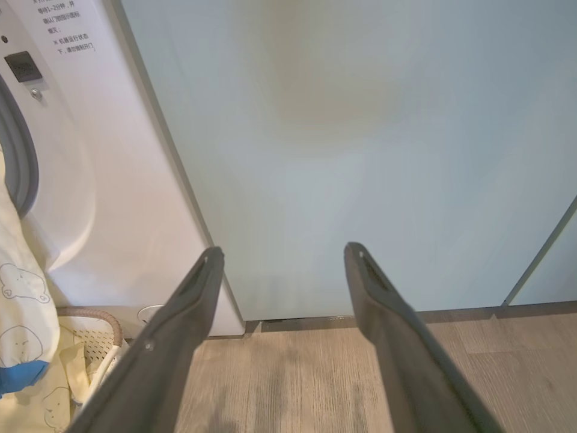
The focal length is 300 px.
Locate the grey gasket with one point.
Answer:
(15,162)

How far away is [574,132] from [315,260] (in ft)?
0.955

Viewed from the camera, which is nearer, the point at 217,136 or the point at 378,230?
the point at 217,136

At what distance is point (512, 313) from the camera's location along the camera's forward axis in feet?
1.755

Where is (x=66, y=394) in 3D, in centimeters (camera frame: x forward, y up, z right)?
(44.8, -28.6, -35.6)

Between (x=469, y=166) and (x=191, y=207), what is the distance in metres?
0.288

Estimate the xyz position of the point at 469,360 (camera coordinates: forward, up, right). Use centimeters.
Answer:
(48.4, -24.3, 30.5)

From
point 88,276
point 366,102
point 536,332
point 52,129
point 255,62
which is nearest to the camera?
point 255,62

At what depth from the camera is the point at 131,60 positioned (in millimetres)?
215

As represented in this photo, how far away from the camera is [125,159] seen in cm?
27.2

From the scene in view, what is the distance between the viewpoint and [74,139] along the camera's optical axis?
0.276 m

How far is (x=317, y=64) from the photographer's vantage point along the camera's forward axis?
0.219 m

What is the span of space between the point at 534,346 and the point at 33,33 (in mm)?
763

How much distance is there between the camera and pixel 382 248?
36.4 centimetres

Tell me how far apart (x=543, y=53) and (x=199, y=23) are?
260 mm

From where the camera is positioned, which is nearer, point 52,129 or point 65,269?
point 52,129

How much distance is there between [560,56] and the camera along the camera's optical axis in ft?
0.712

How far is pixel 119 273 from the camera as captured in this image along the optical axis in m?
0.393
